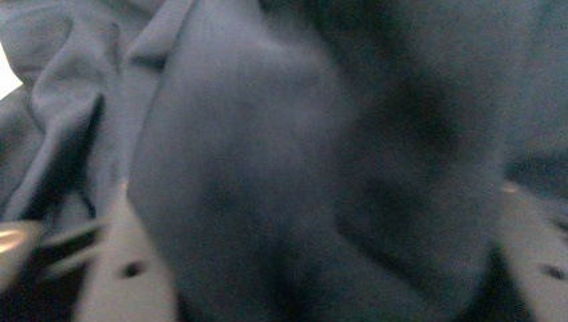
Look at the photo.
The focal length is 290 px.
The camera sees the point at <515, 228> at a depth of 6.4cm.
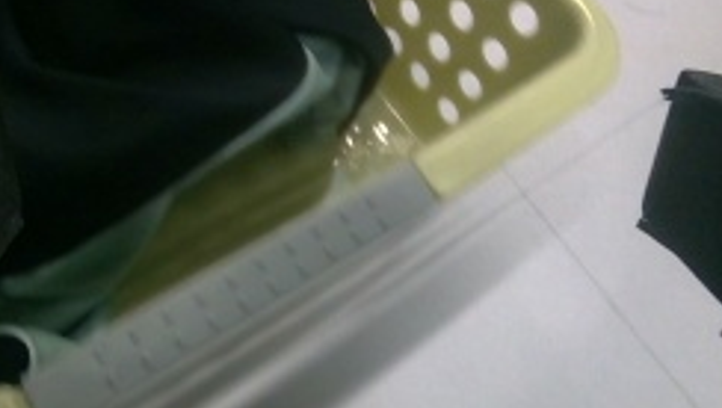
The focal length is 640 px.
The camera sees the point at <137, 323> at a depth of 10.1cm.
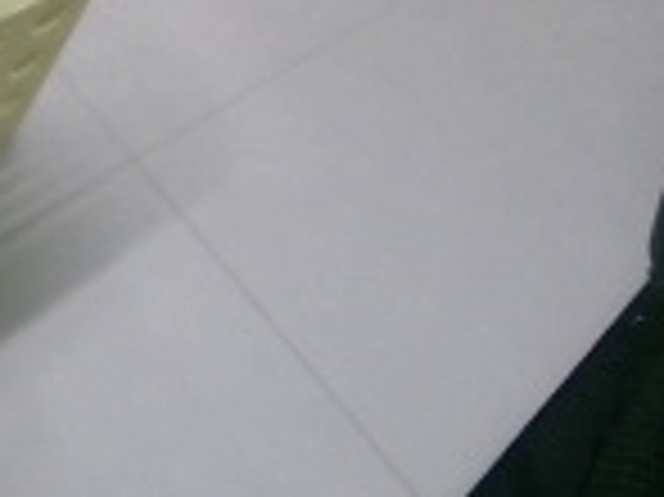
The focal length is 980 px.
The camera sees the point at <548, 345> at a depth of 27.3cm.
